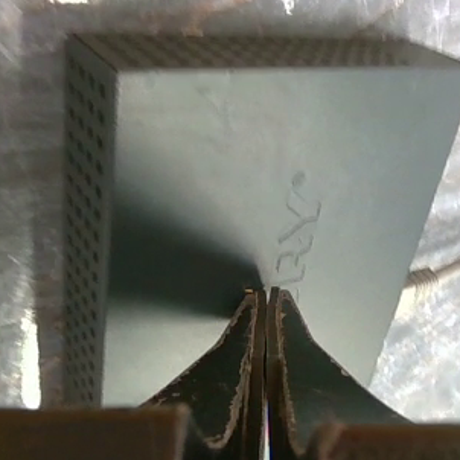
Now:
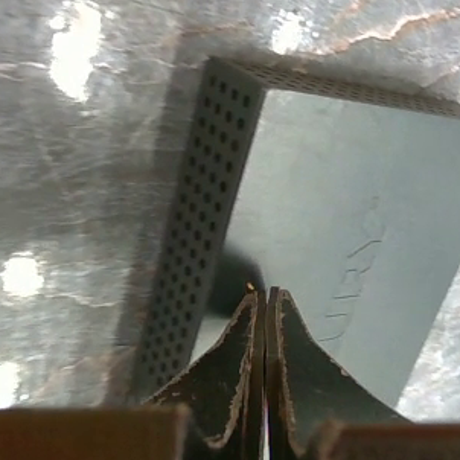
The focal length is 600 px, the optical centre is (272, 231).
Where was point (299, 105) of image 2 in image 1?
[170, 88]
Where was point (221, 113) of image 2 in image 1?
[85, 104]
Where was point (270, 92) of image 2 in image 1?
[126, 78]
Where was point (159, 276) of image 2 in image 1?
[65, 285]
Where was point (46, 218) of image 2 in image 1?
out of view
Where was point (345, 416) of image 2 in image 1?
on the gripper
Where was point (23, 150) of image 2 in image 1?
out of view
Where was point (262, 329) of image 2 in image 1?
on the gripper
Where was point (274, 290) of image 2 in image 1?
on the gripper
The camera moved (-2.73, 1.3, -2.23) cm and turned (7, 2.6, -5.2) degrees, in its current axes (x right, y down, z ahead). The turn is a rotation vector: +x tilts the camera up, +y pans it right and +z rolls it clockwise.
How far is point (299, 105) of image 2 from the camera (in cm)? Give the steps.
Match in image 1: (170, 88)
Lens distortion: small
With the camera's turn undone = (170, 88) rotated by (-7, -2.6, 5.2) degrees = (154, 153)
Parallax in x = 154 - 299 = -145 px
Pixels from centre = 154 - 272 = -118 px
Depth = (focal length × move right - pixels from centre × move ahead) / parallax = (600 × (-2.73) - (-118) × (-2.23)) / (-145) = (-1638 - 263.14) / (-145) = -1901.14 / (-145) = 13.1 cm
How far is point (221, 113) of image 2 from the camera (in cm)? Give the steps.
Match in image 1: (85, 104)
Lens distortion: small
With the camera's turn undone = (85, 104) rotated by (-7, -2.6, 5.2) degrees = (68, 160)
Parallax in x = 68 - 221 = -153 px
Pixels from centre = 68 - 272 = -204 px
Depth = (focal length × move right - pixels from centre × move ahead) / parallax = (600 × (-2.73) - (-204) × (-2.23)) / (-153) = (-1638 - 454.92) / (-153) = -2092.92 / (-153) = 13.7 cm
